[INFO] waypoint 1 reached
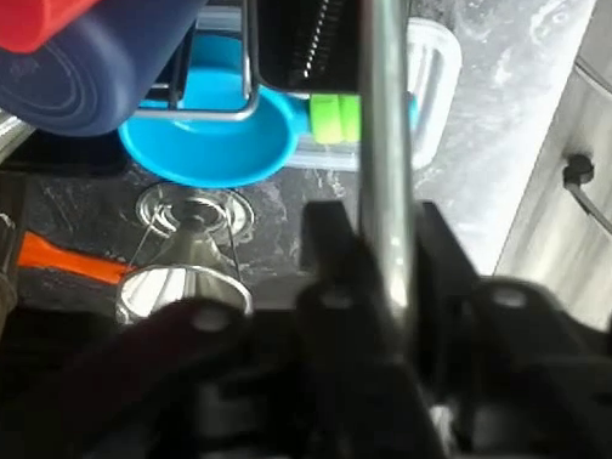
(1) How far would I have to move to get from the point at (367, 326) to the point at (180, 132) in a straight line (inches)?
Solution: 20.7
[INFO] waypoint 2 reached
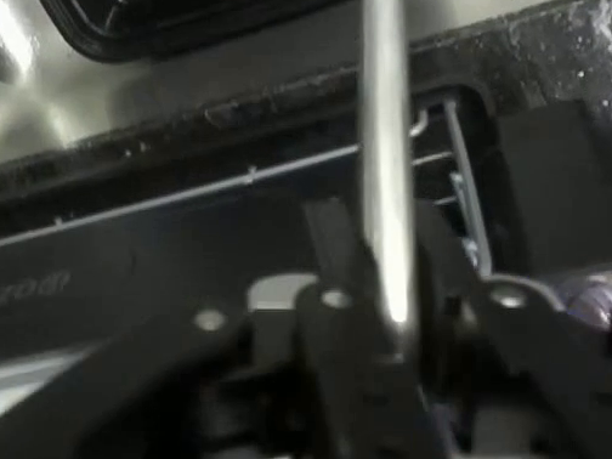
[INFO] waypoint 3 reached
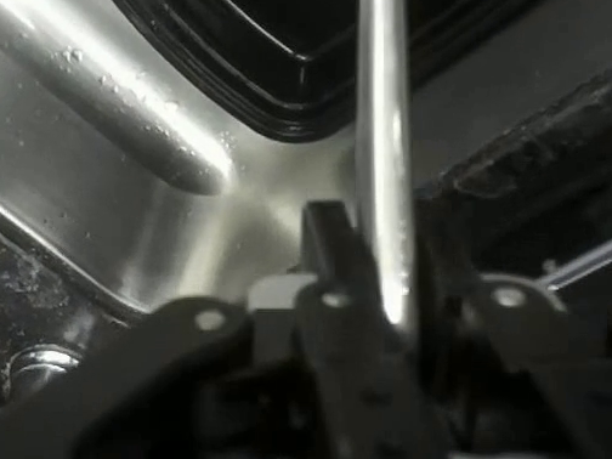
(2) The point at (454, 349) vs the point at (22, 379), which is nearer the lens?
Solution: point at (454, 349)
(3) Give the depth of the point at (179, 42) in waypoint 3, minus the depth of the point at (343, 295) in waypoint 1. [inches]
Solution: 12.2
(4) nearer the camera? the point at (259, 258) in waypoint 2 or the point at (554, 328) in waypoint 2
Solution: point at (554, 328) in waypoint 2
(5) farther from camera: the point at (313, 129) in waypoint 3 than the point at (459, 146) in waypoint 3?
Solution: Yes.
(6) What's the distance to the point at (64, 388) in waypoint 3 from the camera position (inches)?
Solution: 4.1
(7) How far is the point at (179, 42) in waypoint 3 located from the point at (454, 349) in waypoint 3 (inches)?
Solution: 13.0
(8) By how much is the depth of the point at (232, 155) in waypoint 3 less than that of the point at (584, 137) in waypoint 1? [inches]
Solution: 62.0
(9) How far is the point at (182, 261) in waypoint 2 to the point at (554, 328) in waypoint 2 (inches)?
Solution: 9.9
